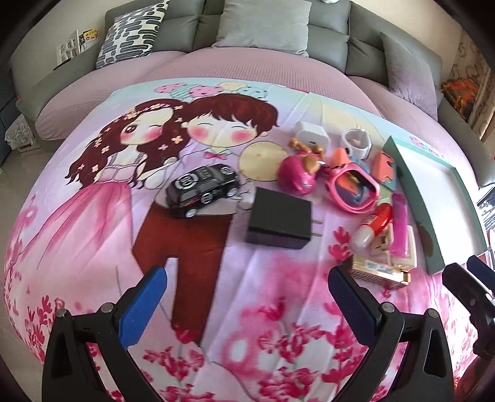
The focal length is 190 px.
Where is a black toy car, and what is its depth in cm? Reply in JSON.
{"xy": [196, 189], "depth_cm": 15.7}
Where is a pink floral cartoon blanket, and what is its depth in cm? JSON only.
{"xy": [248, 321], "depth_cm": 12.8}
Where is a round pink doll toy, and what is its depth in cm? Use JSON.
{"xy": [298, 170], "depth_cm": 16.7}
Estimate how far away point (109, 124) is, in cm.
23.1
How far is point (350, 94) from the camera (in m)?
0.41
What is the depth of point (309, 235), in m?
0.14
